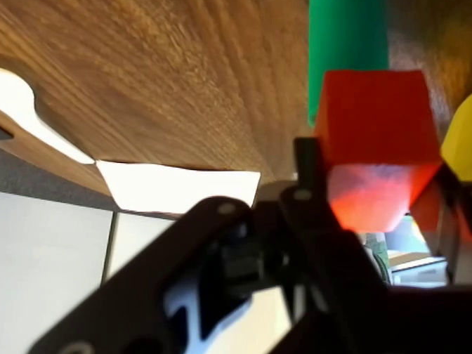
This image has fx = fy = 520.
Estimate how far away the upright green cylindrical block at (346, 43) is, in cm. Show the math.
Physical size ≈ 2.8 cm
Edge pixels: (308, 43), (388, 43)
Size in the image = 388 - 308 = 80 px
Depth = focal length * physical size / size in the image = 520 * 2.8 / 80 = 18.2 cm
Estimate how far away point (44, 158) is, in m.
0.39
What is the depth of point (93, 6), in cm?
22.4
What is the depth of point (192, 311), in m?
0.10
